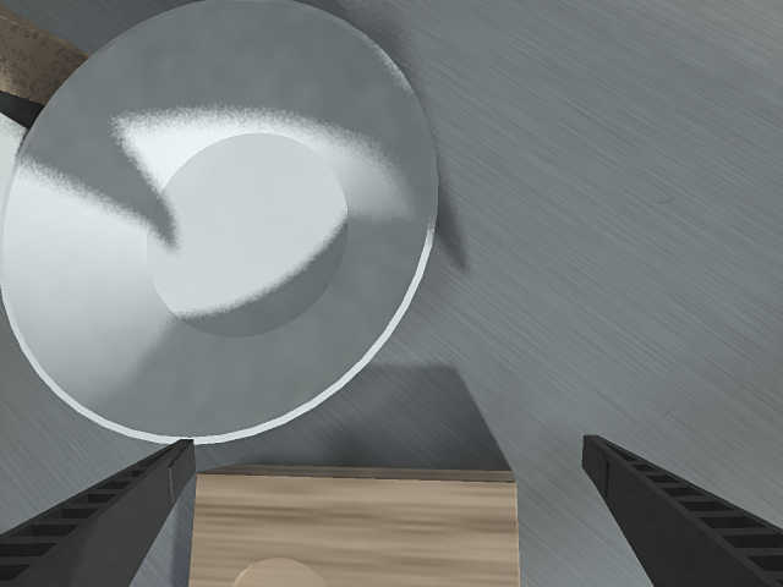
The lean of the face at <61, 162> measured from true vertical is 46°.
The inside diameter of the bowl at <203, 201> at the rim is 0.142 m.
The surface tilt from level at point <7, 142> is 90°.
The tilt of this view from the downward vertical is 15°.
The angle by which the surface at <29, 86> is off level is 90°.
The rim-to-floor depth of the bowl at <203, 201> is 0.030 m.
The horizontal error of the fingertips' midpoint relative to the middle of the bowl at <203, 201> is 0.096 m.
